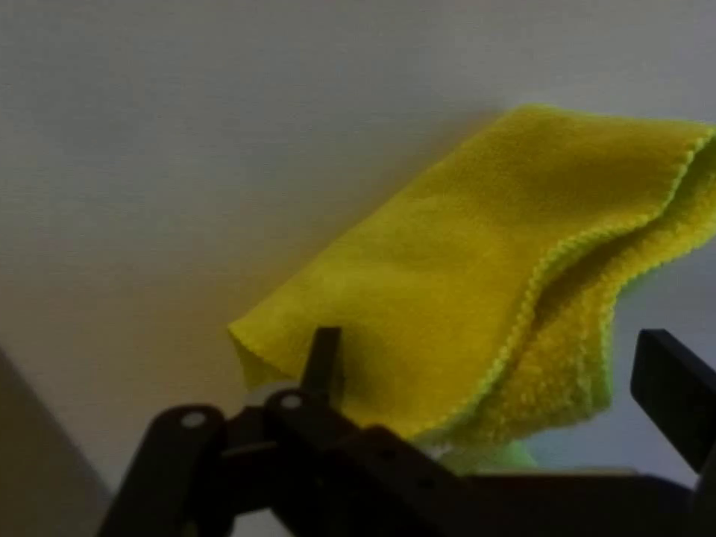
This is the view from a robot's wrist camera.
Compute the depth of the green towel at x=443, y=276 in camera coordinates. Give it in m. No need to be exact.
~0.17 meters
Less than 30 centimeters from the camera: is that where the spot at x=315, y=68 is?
yes
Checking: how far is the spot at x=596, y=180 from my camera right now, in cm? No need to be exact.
~15 centimeters
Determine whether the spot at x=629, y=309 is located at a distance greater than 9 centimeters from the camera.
yes
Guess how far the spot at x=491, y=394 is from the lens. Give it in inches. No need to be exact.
~6 inches
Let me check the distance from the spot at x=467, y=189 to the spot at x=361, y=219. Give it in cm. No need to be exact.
~4 centimeters
